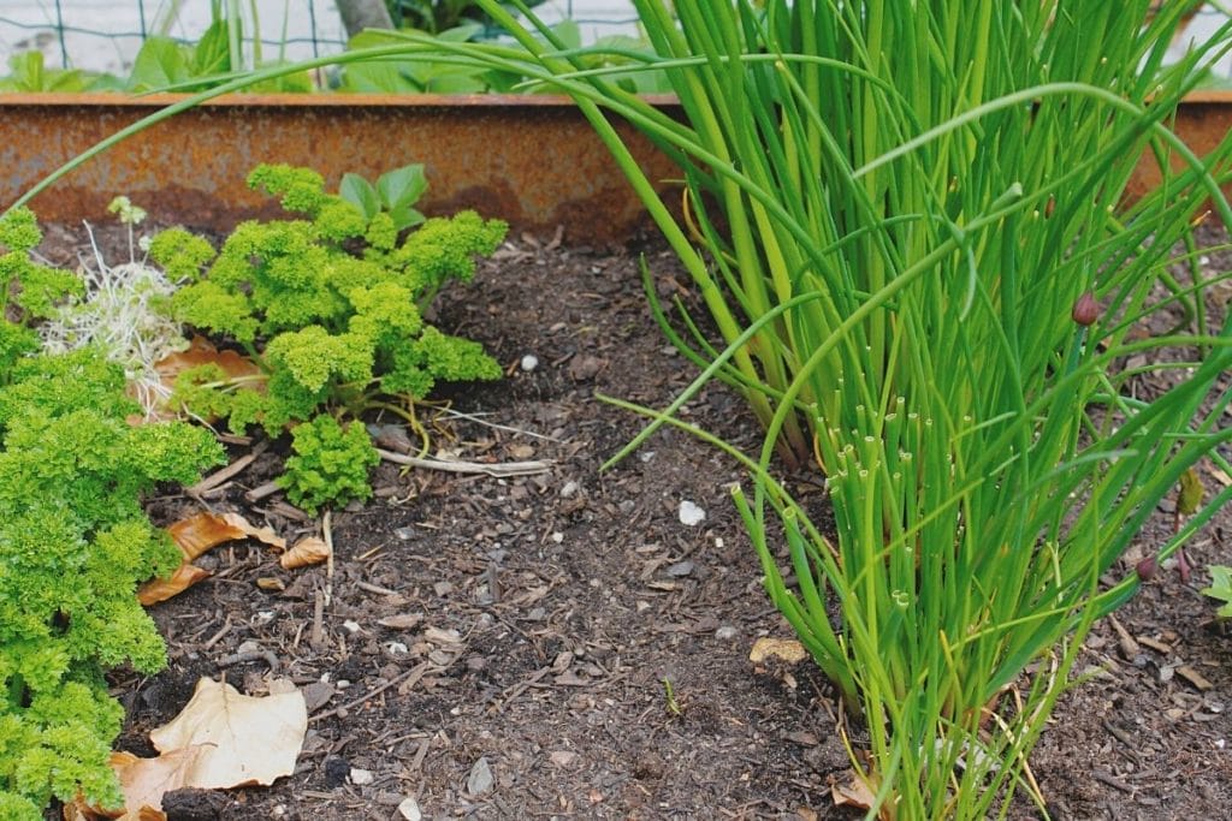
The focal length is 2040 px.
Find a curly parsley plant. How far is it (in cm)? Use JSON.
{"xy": [325, 317], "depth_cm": 106.4}
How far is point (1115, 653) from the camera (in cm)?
97.3
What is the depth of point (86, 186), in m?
1.223
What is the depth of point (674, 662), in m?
0.966
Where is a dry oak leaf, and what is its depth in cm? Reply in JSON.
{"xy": [236, 735], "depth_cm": 92.5}
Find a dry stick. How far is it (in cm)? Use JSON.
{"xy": [469, 465], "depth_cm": 107.7}
